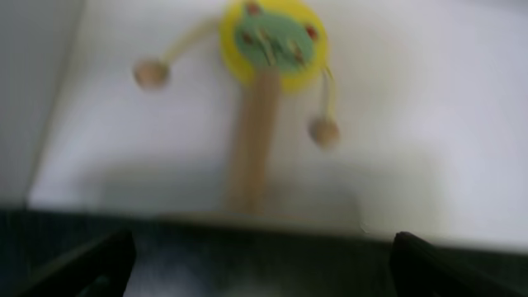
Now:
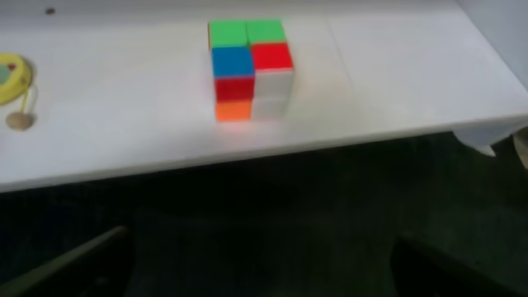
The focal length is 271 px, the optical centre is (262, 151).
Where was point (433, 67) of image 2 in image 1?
out of view
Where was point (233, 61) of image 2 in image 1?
out of view
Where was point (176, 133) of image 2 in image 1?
[475, 180]
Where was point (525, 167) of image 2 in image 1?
out of view
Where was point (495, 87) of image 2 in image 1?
out of view
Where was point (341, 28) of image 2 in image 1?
out of view
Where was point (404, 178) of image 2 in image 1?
out of view
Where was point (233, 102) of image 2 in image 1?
out of view
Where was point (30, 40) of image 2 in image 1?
out of view
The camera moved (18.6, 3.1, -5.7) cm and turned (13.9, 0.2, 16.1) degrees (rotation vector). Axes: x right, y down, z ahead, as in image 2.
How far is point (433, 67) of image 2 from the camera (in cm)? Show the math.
In image 1: out of view, so can't triangulate
Depth ≈ 27.2 cm
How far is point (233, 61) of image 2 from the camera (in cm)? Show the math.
In image 1: out of view, so can't triangulate
Depth ≈ 17.6 cm
